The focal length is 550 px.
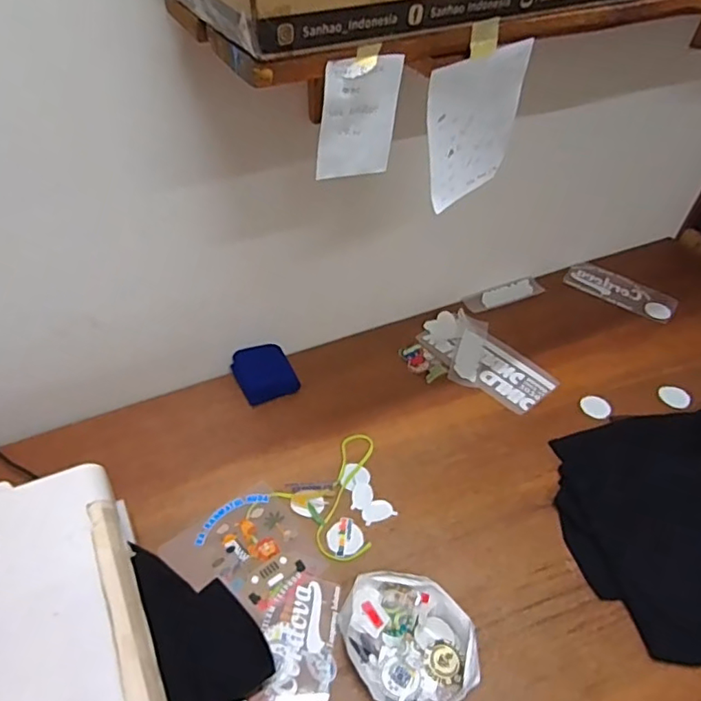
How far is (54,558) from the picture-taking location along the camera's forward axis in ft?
2.087

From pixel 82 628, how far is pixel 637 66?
1325mm

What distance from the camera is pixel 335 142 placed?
55.0 cm

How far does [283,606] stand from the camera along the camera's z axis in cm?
78.4

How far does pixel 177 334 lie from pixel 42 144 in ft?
1.286

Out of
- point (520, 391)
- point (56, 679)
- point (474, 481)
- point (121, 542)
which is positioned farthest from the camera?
point (520, 391)

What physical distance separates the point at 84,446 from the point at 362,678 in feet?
2.012

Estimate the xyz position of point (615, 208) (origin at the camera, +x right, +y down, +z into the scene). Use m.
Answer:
(0.623, -0.329, 1.392)

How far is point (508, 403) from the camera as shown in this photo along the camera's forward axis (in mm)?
1102

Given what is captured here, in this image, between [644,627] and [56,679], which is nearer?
[56,679]

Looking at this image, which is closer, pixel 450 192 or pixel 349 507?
pixel 450 192

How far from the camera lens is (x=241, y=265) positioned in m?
1.019

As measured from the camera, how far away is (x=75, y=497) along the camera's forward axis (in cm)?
69.6

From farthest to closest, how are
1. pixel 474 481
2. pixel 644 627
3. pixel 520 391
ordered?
pixel 520 391 → pixel 474 481 → pixel 644 627

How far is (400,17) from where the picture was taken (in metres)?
0.503

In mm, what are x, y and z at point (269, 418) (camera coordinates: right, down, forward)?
(-157, 132, 1037)

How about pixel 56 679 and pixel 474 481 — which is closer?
pixel 56 679

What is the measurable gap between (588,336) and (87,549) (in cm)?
109.2

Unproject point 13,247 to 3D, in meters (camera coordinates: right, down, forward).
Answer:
(-0.486, -0.147, 0.775)

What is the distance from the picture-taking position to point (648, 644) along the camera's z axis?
77.6 centimetres

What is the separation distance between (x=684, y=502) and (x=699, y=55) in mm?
898

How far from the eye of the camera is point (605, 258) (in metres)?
1.487

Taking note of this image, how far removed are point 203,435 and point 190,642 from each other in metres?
0.382
